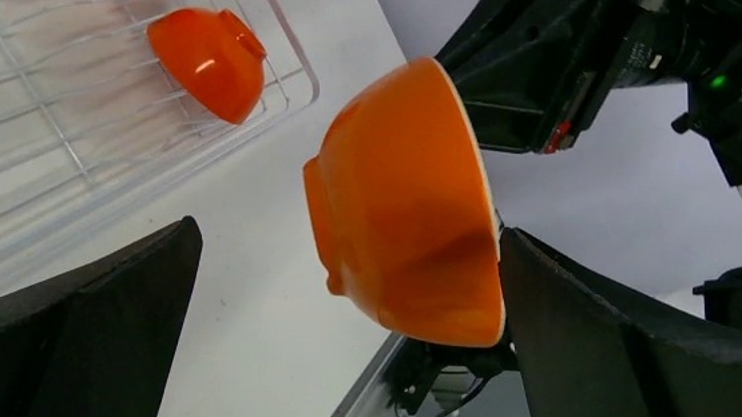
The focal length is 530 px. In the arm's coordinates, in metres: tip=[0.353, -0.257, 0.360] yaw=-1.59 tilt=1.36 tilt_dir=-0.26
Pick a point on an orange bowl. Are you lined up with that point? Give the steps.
Orange bowl: pixel (395, 179)
Where the gripper would land if lowered straight down: (9, 314)
Gap right in the picture ≈ 0.017 m
Gap up in the picture ≈ 0.020 m
Picture right, in the arm's axes = (cos(yaw), sin(yaw)) = (cos(-1.59), sin(-1.59)) = (-0.019, -1.000)
Picture up, in the arm's axes = (-sin(yaw), cos(yaw)) = (1.000, -0.019)
Move = gap right × picture right + gap up × picture up = 0.017 × (-0.019, -1.000) + 0.020 × (1.000, -0.019) = (0.020, -0.017) m
New position = tip + move = (0.353, -0.257) + (0.020, -0.017) = (0.373, -0.274) m
Distance to move = √(0.020² + (-0.017)²) = 0.026 m
Lined up (within 0.02 m)? 0.026 ≥ 0.02, so no
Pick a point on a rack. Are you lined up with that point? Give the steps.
Rack: pixel (68, 126)
Where the gripper would land if lowered straight down: (9, 314)
Gap right in the picture ≈ 0.007 m
Gap up in the picture ≈ 0.150 m
Picture right, in the arm's axes = (cos(yaw), sin(yaw)) = (cos(-1.59), sin(-1.59)) = (-0.019, -1.000)
Picture up, in the arm's axes = (-sin(yaw), cos(yaw)) = (1.000, -0.019)
Move = gap right × picture right + gap up × picture up = 0.007 × (-0.019, -1.000) + 0.150 × (1.000, -0.019) = (0.150, -0.010) m
New position = tip + move = (0.353, -0.257) + (0.150, -0.010) = (0.503, -0.267) m
Distance to move = √(0.150² + (-0.010)²) = 0.150 m
Lined up (within 0.02 m)? 0.150 ≥ 0.02, so no
